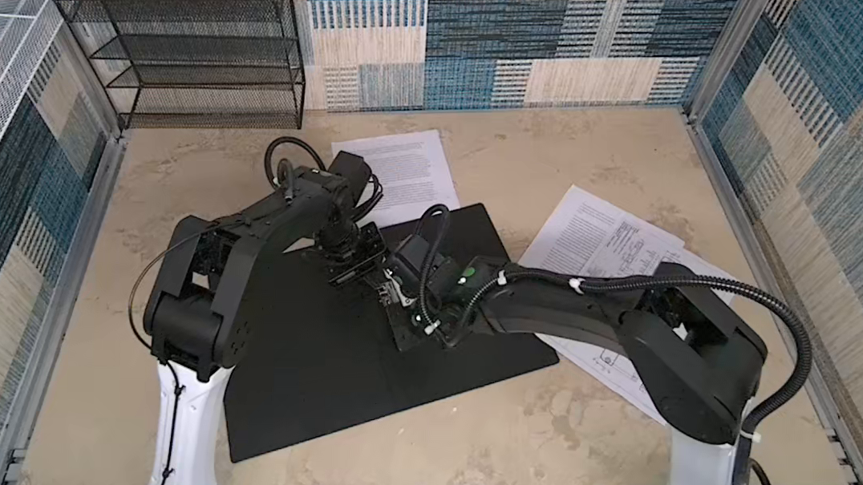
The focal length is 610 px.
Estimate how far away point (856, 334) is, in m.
0.864
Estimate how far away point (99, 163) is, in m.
1.222
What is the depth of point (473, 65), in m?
1.197
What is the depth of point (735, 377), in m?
0.503
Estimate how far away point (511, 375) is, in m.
0.901
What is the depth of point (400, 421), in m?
0.861
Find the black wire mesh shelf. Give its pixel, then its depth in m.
(176, 38), 1.126 m
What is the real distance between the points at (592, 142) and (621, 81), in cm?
14.6
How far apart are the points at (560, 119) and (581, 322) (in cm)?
72.2
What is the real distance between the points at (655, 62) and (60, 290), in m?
1.175
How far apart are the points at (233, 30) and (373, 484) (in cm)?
78.8
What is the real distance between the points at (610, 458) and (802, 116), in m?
0.612
